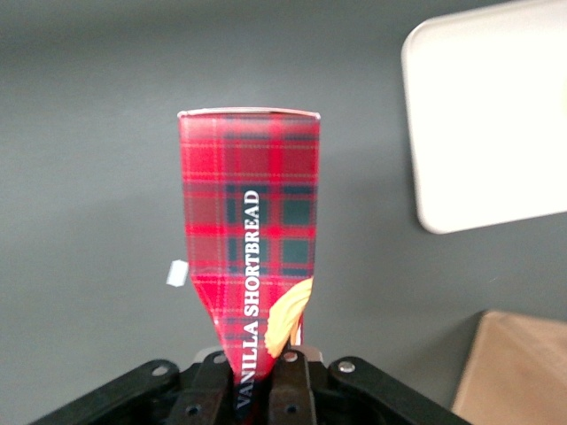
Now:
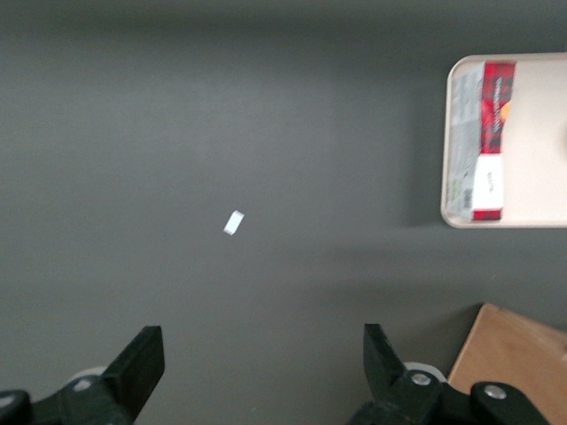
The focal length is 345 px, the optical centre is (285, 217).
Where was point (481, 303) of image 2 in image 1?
[484, 310]
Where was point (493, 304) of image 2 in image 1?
[498, 310]
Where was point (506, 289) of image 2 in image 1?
[509, 291]
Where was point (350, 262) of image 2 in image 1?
[323, 294]
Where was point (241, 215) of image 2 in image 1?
[184, 264]
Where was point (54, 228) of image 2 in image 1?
out of view
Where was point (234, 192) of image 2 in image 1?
[169, 239]
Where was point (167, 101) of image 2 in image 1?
[60, 144]
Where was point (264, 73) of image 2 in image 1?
[172, 88]
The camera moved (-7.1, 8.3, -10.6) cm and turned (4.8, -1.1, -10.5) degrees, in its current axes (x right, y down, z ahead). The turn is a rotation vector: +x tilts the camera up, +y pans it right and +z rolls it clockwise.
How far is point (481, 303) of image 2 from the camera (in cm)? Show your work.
Same point in image 1: (484, 310)
Lens distortion: small
With the camera's turn undone = (484, 310) rotated by (-4.8, 1.1, 10.5) degrees = (475, 380)
Shift in y = 380 - 303 = 77 px
Pixels from centre = 380 - 217 = 163 px
Depth = (focal length · move down - pixels from centre · move ahead) / shift = (345 · 8.3 - 163 · (-10.6)) / 77 = (2863.5 - (-1727.8)) / 77 = 4591.3 / 77 = 59.6 cm
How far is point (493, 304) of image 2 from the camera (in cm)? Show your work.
Same point in image 1: (498, 310)
Lens distortion: small
With the camera's turn undone = (498, 310) rotated by (-4.8, 1.1, 10.5) degrees = (490, 383)
Shift in y = 383 - 304 = 79 px
Pixels from centre = 383 - 217 = 166 px
Depth = (focal length · move down - pixels from centre · move ahead) / shift = (345 · 8.3 - 166 · (-10.6)) / 79 = (2863.5 - (-1759.6)) / 79 = 4623.1 / 79 = 58.5 cm
